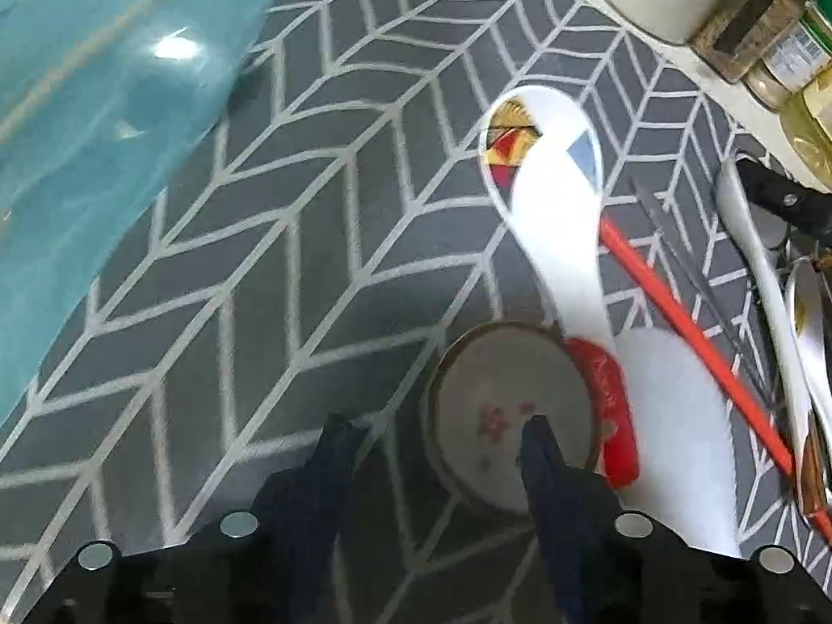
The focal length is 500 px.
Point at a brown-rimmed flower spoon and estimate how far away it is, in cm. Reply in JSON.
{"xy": [493, 402], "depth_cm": 13.3}
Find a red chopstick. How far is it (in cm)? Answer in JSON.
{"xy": [696, 339], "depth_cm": 16.9}
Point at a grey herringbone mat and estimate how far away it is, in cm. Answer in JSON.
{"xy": [276, 241], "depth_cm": 13.6}
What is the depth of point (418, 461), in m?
0.128
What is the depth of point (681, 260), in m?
0.186
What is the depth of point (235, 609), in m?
0.058
